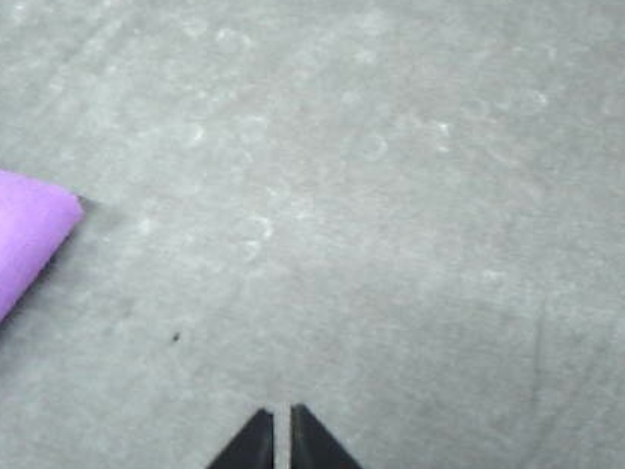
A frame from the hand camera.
Roughly how far is the surface at (32,388) from the surface at (304,245) in the actual scene? Reply in plain English.
The direct distance between the surface at (32,388) and the surface at (304,245) works out to 11.7cm.
Roughly how far is the surface at (201,364) from the surface at (249,65) in the actual scene? Reply in plain English.
The direct distance between the surface at (201,364) and the surface at (249,65) works out to 15.7cm.
Roughly how far is the surface at (210,442) from the surface at (286,124) in the actual scene? Reply in plain English.
The direct distance between the surface at (210,442) and the surface at (286,124) works out to 14.7cm.
What distance is the surface at (32,388) from the camera at? Reply in plain English.
The distance from the camera to the surface at (32,388) is 24.9cm.
Tell me if the surface at (249,65) is beyond 70cm from the camera.
nope
